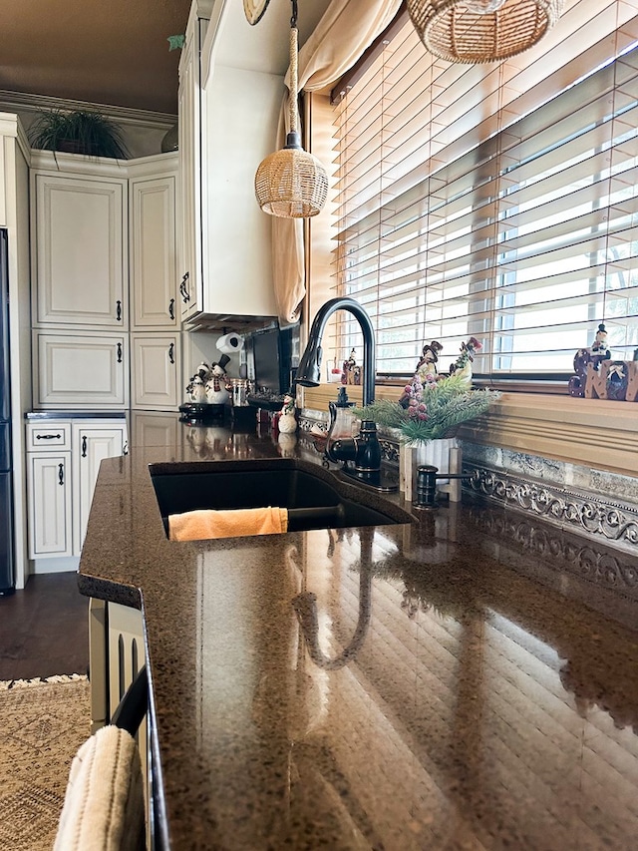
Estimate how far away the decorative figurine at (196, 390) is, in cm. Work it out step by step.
Endpoints: (196, 373), (196, 403)
Physical size ≈ 16.1 cm
Apparent size = 403 - 373 = 30 px
Focal length ≈ 610 px
Distance from the camera = focal length · physical size / apparent size = 610 · 16.1 / 30 = 327.4 cm
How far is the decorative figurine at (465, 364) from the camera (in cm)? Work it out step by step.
Endpoints: (472, 336), (459, 380)
Physical size ≈ 9.5 cm
Apparent size = √((472 - 459)² + (380 - 336)²) = 46 px
Distance from the camera = focal length · physical size / apparent size = 610 · 9.5 / 46 = 126.0 cm
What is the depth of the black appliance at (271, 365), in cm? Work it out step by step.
Endpoints: (277, 325), (277, 395)
Physical size ≈ 31.9 cm
Apparent size = 395 - 325 = 70 px
Distance from the camera = focal length · physical size / apparent size = 610 · 31.9 / 70 = 278.0 cm
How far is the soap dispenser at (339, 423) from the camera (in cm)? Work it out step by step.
Endpoints: (344, 386), (340, 461)
Physical size ≈ 19.9 cm
Apparent size = √((344 - 340)² + (461 - 386)²) = 75 px
Distance from the camera = focal length · physical size / apparent size = 610 · 19.9 / 75 = 161.9 cm
